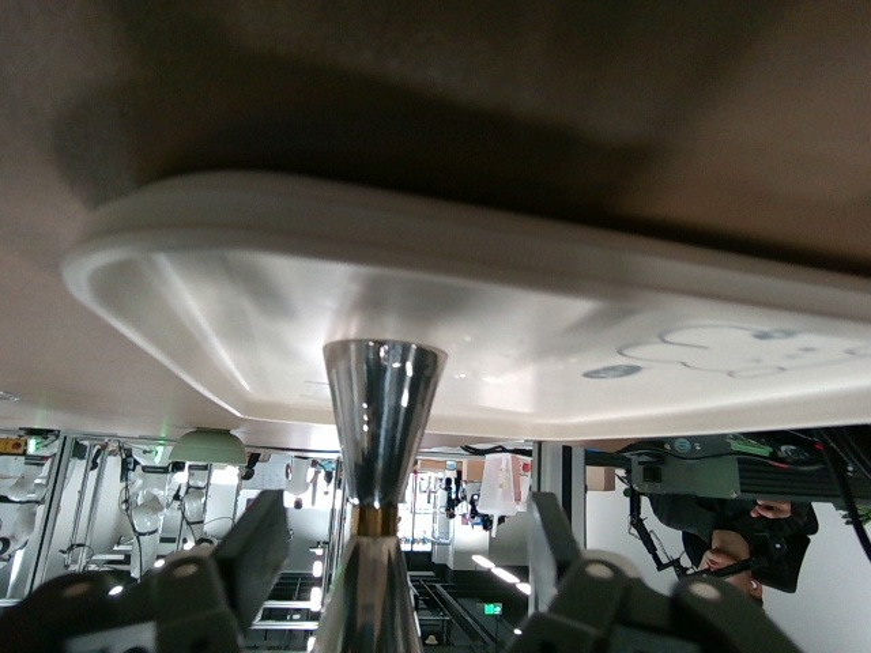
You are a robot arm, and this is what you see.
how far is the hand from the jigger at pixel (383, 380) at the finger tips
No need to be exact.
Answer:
It measures 2in.
